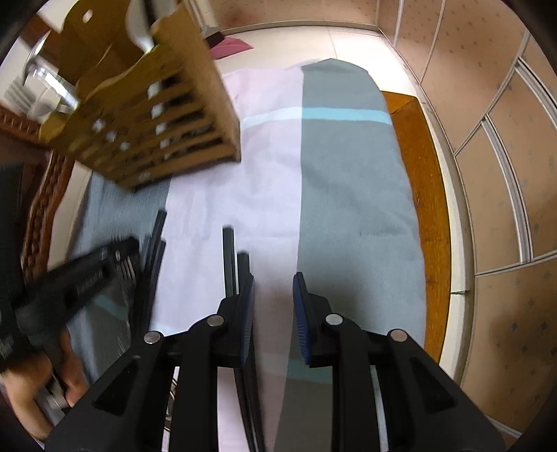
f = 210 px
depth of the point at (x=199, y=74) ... 108 mm
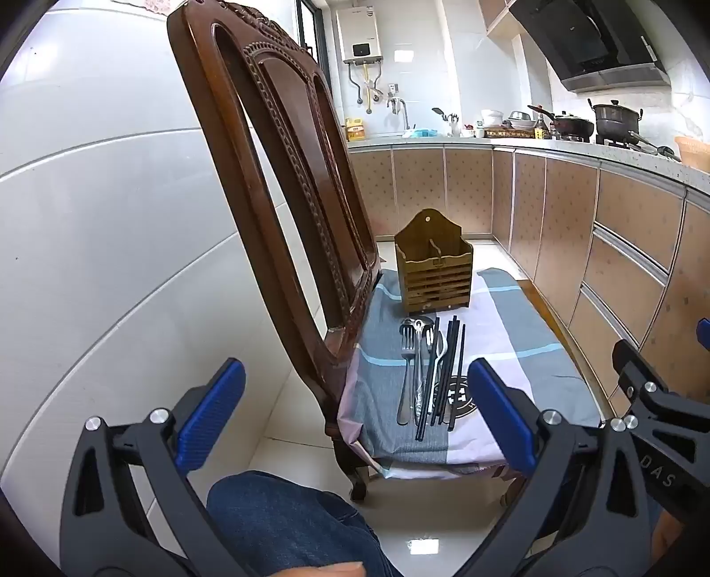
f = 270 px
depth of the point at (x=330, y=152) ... 452 mm
